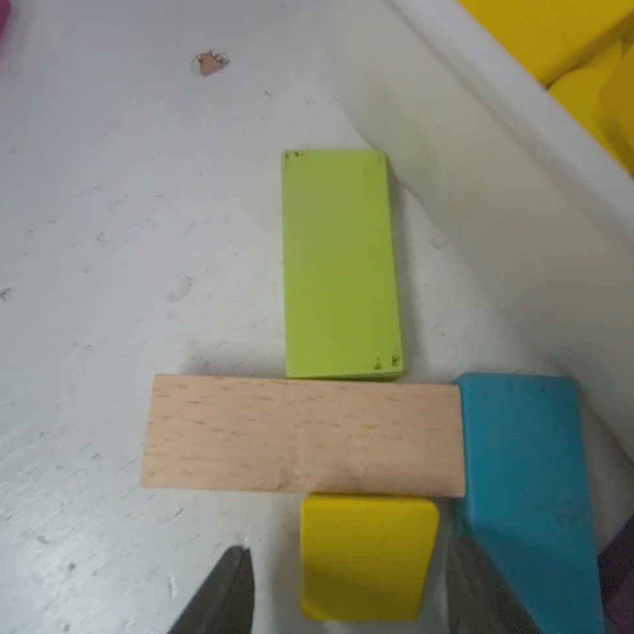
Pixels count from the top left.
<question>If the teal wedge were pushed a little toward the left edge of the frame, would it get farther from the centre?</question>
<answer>no</answer>
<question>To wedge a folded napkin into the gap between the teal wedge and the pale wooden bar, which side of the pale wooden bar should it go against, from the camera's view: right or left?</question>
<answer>right</answer>
